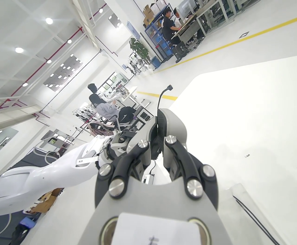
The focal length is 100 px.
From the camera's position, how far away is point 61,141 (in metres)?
4.79

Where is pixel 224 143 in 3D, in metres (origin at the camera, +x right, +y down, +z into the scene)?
(0.206, 0.088, 0.318)

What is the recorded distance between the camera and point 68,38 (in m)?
5.10

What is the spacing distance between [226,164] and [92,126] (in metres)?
2.52

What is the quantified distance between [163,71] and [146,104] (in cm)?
187.8

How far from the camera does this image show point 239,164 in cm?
26.2

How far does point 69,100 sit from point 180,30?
604.0 cm

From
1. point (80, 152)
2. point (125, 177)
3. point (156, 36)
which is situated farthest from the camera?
point (156, 36)

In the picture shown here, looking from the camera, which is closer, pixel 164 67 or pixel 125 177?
pixel 125 177

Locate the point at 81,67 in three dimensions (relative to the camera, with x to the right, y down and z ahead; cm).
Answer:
(-402.0, -250.1, 550.3)

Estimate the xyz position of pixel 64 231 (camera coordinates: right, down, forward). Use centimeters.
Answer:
(-158.0, 199.1, 173.2)

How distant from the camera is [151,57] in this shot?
5.20 m

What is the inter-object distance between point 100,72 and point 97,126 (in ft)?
15.27

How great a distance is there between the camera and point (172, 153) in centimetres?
8.2

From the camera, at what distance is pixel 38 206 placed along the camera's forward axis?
2.90m

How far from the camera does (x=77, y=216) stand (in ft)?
5.80

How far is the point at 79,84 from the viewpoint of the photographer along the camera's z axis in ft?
17.94

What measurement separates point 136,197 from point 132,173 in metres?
0.02

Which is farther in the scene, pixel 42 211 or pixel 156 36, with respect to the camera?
pixel 156 36

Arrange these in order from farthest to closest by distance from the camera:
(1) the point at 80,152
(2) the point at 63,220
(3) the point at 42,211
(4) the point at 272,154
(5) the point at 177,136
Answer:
(3) the point at 42,211 → (2) the point at 63,220 → (1) the point at 80,152 → (4) the point at 272,154 → (5) the point at 177,136

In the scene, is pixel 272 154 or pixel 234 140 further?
pixel 234 140

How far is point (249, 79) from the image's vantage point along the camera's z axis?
0.40 meters

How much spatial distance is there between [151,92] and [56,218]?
3886mm
